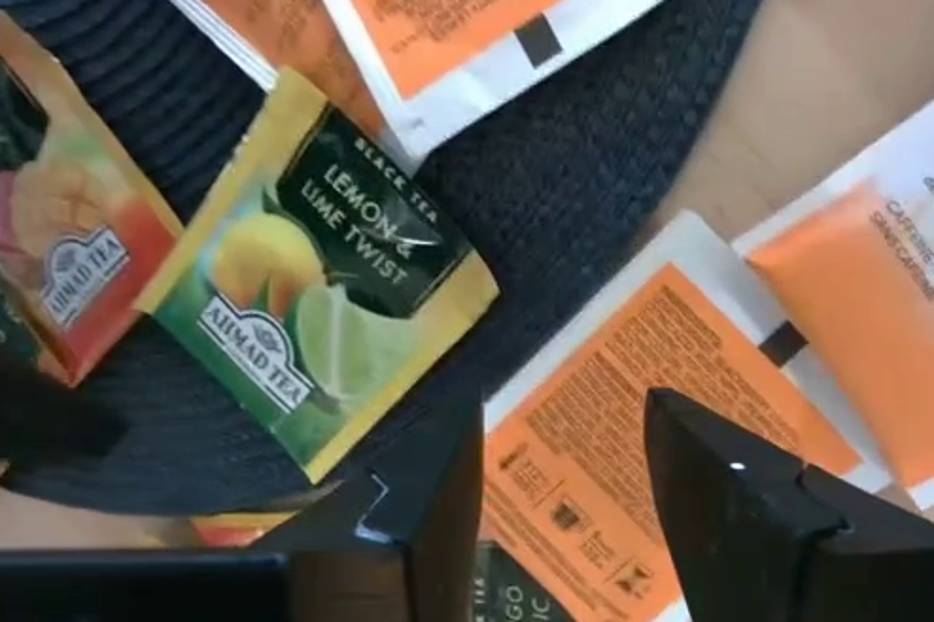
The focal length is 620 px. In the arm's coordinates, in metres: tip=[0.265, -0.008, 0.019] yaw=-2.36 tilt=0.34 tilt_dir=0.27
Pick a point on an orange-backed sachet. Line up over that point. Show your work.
Orange-backed sachet: pixel (594, 418)
Where the gripper would land: (601, 385)
Gap right in the image ≈ -0.001 m
Gap up in the image ≈ -0.007 m
Image right, in the arm's axes = (cos(yaw), sin(yaw)) = (cos(-2.36), sin(-2.36)) = (-0.710, -0.704)
Image up, in the arm's axes = (-sin(yaw), cos(yaw)) = (0.704, -0.710)
Move = gap right × image right + gap up × image up = -0.001 × (-0.710, -0.704) + (-0.007) × (0.704, -0.710) = (-0.004, 0.006) m
Goal = tip + move = (0.265, -0.008) + (-0.004, 0.006) = (0.261, -0.002) m
Length of the move = √((-0.004)² + 0.006²) = 0.007 m
Already lined up (within 0.02 m)? 0.007 < 0.02, so yes
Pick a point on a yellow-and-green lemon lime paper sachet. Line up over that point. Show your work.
Yellow-and-green lemon lime paper sachet: pixel (318, 269)
Where the gripper would land: (601, 385)
Gap right in the image ≈ -0.064 m
Gap up in the image ≈ 0.023 m
Image right, in the arm's axes = (cos(yaw), sin(yaw)) = (cos(-2.36), sin(-2.36)) = (-0.710, -0.704)
Image up, in the arm's axes = (-sin(yaw), cos(yaw)) = (0.704, -0.710)
Move = gap right × image right + gap up × image up = -0.064 × (-0.710, -0.704) + 0.023 × (0.704, -0.710) = (0.062, 0.029) m
Goal = tip + move = (0.265, -0.008) + (0.062, 0.029) = (0.327, 0.021) m
Length of the move = √(0.062² + 0.029²) = 0.068 m
Already lined up (within 0.02 m)? 0.068 ≥ 0.02, so no
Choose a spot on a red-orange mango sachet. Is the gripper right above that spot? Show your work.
Red-orange mango sachet: pixel (50, 214)
Where the gripper would land: (601, 385)
Gap right in the image ≈ -0.143 m
Gap up in the image ≈ 0.035 m
Image right, in the arm's axes = (cos(yaw), sin(yaw)) = (cos(-2.36), sin(-2.36)) = (-0.710, -0.704)
Image up, in the arm's axes = (-sin(yaw), cos(yaw)) = (0.704, -0.710)
Move = gap right × image right + gap up × image up = -0.143 × (-0.710, -0.704) + 0.035 × (0.704, -0.710) = (0.126, 0.076) m
Goal = tip + move = (0.265, -0.008) + (0.126, 0.076) = (0.391, 0.068) m
Length of the move = √(0.126² + 0.076²) = 0.147 m
Lined up (within 0.02 m)? 0.147 ≥ 0.02, so no
